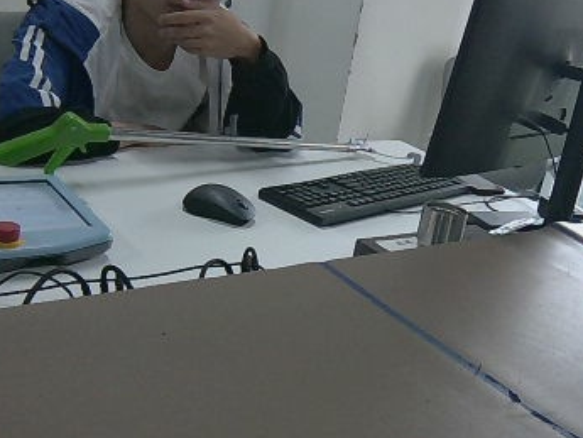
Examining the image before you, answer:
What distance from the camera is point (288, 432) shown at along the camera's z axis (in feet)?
1.73

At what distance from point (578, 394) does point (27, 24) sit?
1104 mm

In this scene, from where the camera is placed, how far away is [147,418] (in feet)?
1.71

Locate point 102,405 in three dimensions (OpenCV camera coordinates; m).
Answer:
(-0.125, 0.123, 0.527)

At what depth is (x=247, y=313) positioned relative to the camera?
26.74 inches

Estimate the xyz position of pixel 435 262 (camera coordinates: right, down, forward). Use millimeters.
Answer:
(159, 48, 861)

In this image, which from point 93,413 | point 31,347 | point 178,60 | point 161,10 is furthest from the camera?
point 178,60

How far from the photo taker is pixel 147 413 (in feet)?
1.72

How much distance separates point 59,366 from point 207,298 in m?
0.16

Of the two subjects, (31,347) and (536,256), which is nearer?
(31,347)

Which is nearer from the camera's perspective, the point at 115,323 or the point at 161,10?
the point at 115,323

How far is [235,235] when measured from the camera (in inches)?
43.32

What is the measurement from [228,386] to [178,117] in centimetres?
104.0

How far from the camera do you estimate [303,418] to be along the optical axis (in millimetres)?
544

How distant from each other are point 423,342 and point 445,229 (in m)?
0.32

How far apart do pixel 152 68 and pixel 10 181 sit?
0.47 metres

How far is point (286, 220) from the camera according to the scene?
1.19 metres

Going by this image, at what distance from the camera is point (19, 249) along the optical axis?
0.89 m

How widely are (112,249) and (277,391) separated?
0.48 m

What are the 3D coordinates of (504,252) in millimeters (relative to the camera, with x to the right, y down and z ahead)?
(258, 40, 934)

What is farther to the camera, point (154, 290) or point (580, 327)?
point (580, 327)

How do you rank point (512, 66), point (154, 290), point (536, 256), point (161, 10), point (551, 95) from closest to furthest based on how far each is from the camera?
1. point (154, 290)
2. point (536, 256)
3. point (512, 66)
4. point (551, 95)
5. point (161, 10)

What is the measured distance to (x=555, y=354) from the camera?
696mm
